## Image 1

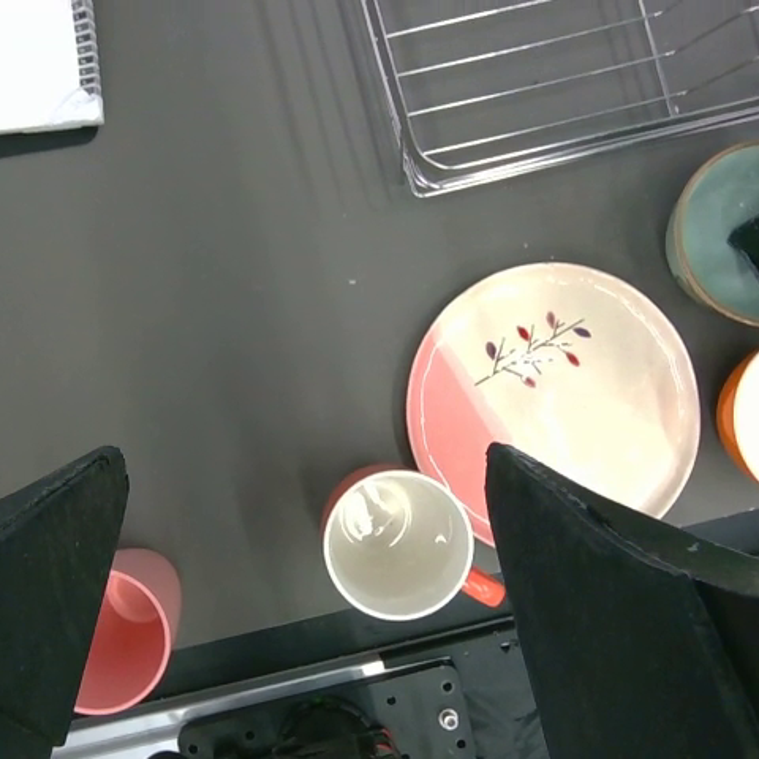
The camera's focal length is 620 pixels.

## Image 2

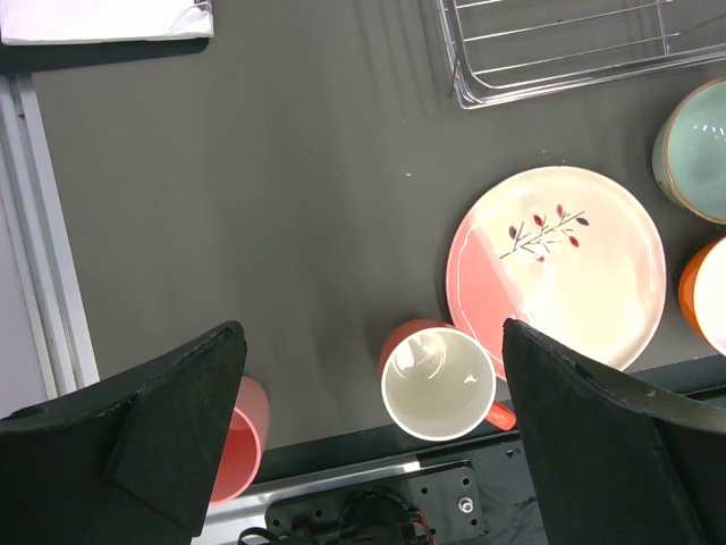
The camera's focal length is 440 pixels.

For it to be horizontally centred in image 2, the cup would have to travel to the right.
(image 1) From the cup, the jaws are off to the right as seen in the photo.
